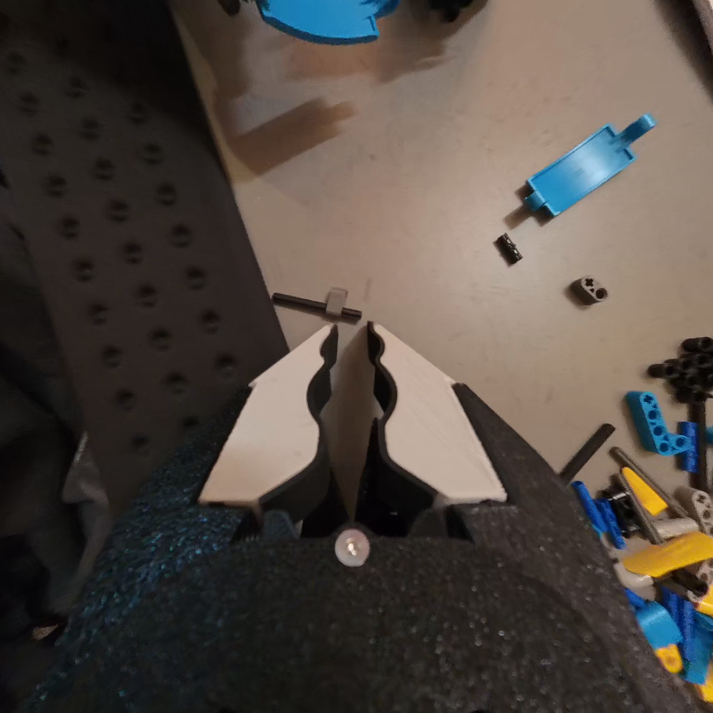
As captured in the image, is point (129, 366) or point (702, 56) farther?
point (702, 56)

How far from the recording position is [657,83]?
160mm

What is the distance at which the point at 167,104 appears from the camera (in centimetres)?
14.5

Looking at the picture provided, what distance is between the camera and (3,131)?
14.3 cm

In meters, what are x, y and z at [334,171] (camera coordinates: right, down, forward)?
(-0.012, -0.099, 0.161)

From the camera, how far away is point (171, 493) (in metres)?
0.064

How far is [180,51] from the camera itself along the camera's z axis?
0.158 meters

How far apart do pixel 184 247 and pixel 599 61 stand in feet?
0.784

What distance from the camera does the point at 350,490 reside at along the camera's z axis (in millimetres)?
152

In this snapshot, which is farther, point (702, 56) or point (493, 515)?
point (702, 56)

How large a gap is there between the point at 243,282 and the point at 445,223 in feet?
0.356

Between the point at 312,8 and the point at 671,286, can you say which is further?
the point at 671,286

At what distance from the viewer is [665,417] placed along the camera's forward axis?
0.496 feet

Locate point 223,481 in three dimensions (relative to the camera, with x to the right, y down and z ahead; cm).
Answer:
(-3.0, 2.8, 6.6)

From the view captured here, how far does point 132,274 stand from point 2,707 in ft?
0.683

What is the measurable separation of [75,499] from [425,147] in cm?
27.7

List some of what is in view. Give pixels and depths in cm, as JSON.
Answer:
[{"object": "black rod", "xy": [308, 305], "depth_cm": 15.4}]

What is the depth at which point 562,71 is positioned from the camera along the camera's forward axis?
0.162m
